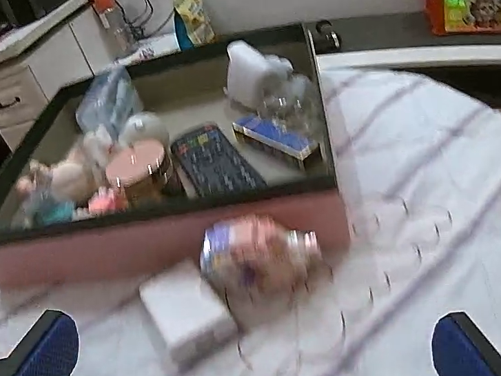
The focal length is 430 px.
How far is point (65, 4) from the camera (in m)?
1.210
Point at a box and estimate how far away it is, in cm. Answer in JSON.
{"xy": [488, 7], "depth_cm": 96.7}
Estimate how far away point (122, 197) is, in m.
0.283
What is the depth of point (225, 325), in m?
0.219
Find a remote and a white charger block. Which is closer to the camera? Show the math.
Remote: at (209, 156), depth ≈ 32.3 cm
White charger block: at (193, 321), depth ≈ 21.7 cm
Depths: 21.7 < 32.3
Closer: white charger block
